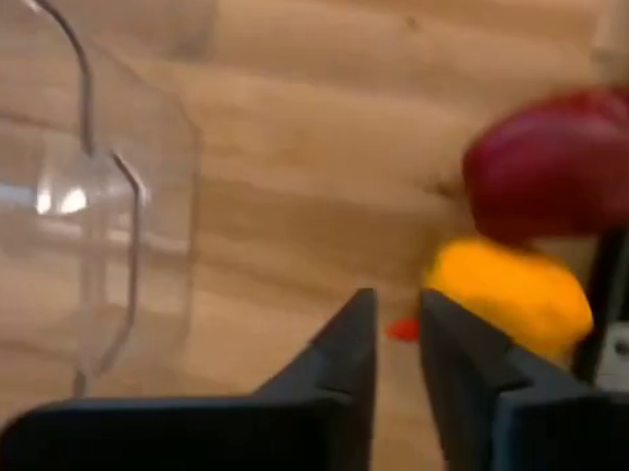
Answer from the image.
Does the end effector have to travel left to line up with the dark red round located at (561, 162)? Return JSON. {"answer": false}
distance left right from fingers to the orange fruit located at (514, 297)? In mm, please. No need to be exact. Return JSON. Positive means right. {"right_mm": 59}
Checking: how far is the orange fruit located at (514, 297) from my camera right now? In mm, please. No need to be exact. Return JSON. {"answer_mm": 201}
Give the along-axis distance from the fingertip plane to the dark red round located at (561, 162). In mm, please. No need to be exact. Return JSON. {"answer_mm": 89}
